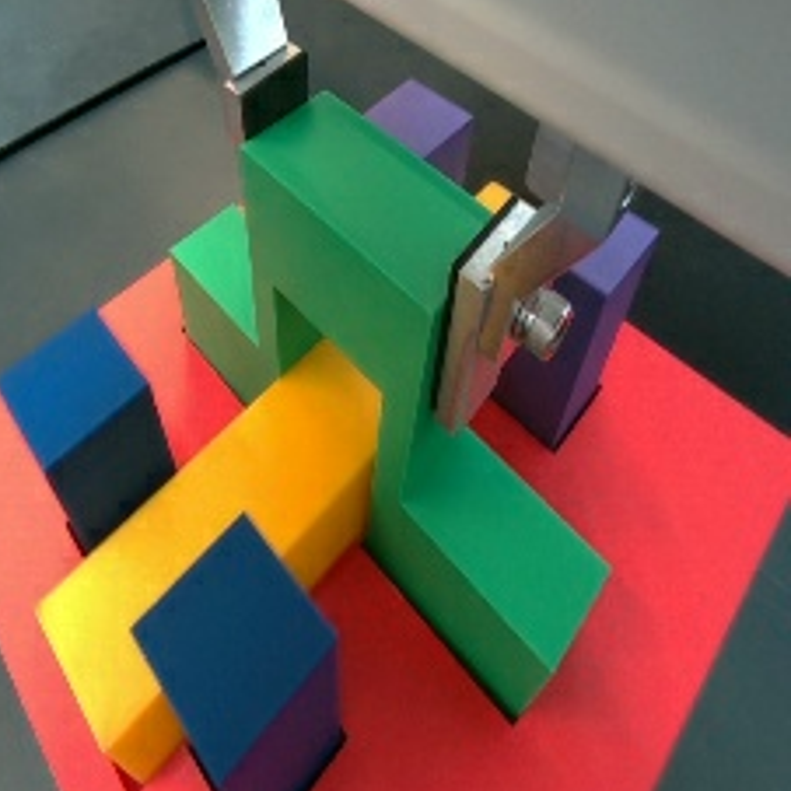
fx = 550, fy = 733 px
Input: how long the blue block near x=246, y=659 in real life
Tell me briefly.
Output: 2.3 inches end to end.
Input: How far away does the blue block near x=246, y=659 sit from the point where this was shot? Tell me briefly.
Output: It's roughly 4.2 inches from the lens.
